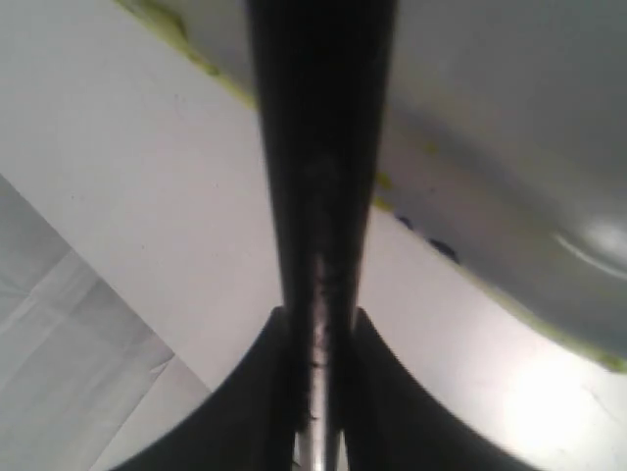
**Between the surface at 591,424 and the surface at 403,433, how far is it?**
My estimate is 10.7 centimetres.

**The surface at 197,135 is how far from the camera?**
The camera is 15.5 centimetres from the surface at 197,135.

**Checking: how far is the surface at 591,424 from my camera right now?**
The camera is 14.3 centimetres from the surface at 591,424.

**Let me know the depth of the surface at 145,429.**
It's 72.6 centimetres away.

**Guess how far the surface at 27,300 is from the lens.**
Its depth is about 52.3 centimetres.

